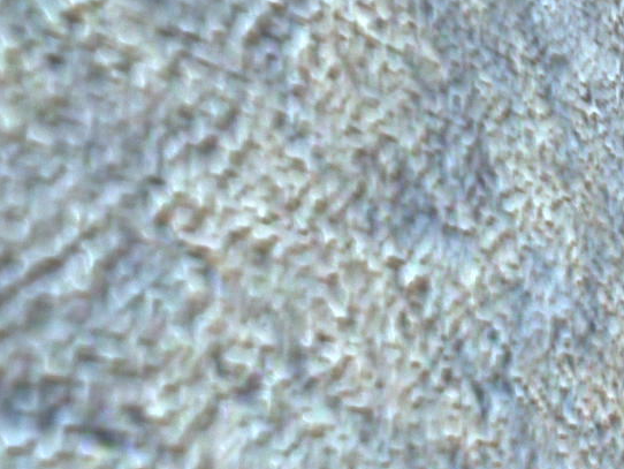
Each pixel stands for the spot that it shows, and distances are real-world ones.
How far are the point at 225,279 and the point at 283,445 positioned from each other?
0.05 meters

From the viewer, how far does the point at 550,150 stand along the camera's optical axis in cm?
43

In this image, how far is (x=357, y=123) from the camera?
35 centimetres

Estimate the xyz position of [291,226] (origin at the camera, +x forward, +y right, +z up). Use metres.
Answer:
(0.32, -0.01, 0.00)

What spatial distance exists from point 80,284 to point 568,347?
0.22 m

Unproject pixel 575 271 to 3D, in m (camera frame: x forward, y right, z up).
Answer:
(0.42, 0.11, -0.02)

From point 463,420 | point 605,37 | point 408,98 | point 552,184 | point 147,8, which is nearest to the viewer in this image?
point 147,8

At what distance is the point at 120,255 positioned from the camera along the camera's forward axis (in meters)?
0.27

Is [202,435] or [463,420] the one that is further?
[463,420]

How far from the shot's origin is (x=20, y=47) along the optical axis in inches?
10.5

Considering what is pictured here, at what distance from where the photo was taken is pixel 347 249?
332mm

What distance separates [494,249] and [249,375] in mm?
135

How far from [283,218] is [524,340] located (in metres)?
0.12

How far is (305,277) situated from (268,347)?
0.09ft

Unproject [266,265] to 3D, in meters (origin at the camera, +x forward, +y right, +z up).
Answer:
(0.31, -0.01, -0.01)

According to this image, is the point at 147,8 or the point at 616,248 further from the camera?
the point at 616,248

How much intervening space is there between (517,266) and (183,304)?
16cm

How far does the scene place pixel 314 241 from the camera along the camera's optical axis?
32cm

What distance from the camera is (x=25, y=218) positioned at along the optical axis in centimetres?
25

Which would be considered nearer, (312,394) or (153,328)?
(153,328)

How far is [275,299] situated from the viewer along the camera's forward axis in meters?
0.31

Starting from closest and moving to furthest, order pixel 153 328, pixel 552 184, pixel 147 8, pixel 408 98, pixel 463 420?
pixel 153 328 → pixel 147 8 → pixel 463 420 → pixel 408 98 → pixel 552 184

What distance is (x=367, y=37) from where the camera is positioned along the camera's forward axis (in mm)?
367
